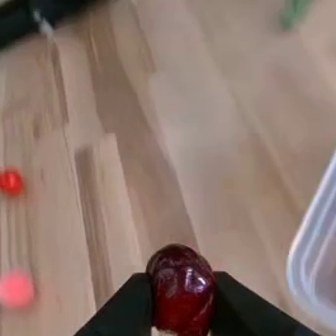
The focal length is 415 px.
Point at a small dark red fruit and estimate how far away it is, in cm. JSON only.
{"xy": [183, 292], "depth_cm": 9.6}
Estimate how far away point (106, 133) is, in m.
0.391
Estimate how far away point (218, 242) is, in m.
0.296
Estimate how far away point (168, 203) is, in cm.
32.8
